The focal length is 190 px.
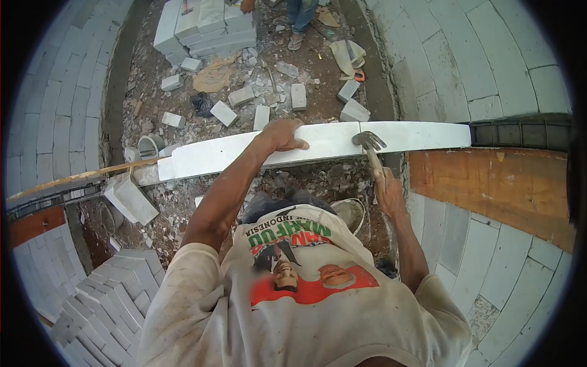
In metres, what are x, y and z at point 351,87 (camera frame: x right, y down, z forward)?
(0.458, -0.760, 1.319)

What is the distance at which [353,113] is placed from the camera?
1257mm

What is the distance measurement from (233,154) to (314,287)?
41.9cm

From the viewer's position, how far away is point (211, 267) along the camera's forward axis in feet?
0.712

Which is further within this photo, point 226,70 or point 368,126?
point 226,70

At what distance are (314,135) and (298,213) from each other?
22.9 cm

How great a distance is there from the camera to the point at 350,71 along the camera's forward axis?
1.292m

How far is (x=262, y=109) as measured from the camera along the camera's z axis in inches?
51.49

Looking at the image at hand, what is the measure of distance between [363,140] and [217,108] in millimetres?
1163

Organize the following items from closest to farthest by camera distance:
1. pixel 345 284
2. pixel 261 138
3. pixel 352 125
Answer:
pixel 345 284, pixel 261 138, pixel 352 125

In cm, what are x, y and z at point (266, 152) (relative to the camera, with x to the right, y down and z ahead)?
(-6.0, -6.4, 40.0)

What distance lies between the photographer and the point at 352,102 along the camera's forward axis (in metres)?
1.312

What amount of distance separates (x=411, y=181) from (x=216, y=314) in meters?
1.326

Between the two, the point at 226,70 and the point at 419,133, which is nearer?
the point at 419,133

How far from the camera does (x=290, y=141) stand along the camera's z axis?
452mm

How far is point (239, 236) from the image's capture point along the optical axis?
41.9cm

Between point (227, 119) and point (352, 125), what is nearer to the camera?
point (352, 125)

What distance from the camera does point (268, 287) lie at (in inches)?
8.84

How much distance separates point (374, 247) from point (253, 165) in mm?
1372

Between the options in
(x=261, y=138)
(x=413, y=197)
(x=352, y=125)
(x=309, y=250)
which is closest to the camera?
(x=309, y=250)

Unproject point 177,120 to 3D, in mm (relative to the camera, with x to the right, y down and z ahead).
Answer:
(-906, -483, 1202)

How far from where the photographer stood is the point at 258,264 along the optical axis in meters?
0.302

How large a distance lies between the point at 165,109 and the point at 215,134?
578 millimetres
